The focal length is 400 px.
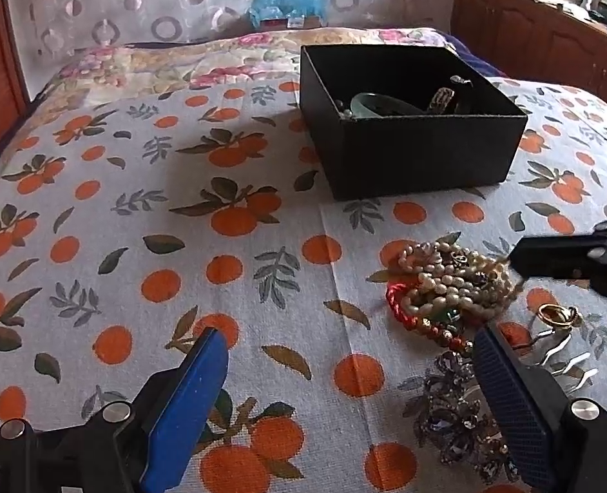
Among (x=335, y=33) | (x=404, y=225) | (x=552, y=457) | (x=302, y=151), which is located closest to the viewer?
(x=552, y=457)

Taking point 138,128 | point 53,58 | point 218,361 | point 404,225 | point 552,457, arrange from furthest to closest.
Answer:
1. point 53,58
2. point 138,128
3. point 404,225
4. point 218,361
5. point 552,457

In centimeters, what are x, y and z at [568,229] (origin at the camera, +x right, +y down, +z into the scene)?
(17.7, -1.0, 22.5)

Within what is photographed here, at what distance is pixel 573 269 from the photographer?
0.148 m

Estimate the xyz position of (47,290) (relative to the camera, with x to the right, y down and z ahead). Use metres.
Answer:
(-0.147, 0.026, 0.191)

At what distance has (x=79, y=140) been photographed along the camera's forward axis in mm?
298

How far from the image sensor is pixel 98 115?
32.6cm

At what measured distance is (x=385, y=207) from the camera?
9.35 inches

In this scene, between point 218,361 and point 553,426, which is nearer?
point 553,426

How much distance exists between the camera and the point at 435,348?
0.171m

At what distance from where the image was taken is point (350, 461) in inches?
5.42

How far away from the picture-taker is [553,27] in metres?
1.243

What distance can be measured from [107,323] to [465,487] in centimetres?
17.8

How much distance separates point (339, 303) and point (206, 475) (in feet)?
0.333

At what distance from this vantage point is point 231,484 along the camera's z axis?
0.131 m

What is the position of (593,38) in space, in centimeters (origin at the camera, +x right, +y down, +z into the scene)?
(109.1, -80.0, 105.8)

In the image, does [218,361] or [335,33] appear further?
[335,33]

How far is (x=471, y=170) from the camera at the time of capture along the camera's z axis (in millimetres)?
240

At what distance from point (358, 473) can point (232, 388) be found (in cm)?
6.3

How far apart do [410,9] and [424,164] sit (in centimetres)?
212.4

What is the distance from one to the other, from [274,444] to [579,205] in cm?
26.2

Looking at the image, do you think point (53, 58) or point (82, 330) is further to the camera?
point (53, 58)

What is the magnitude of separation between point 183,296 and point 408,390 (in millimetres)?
116
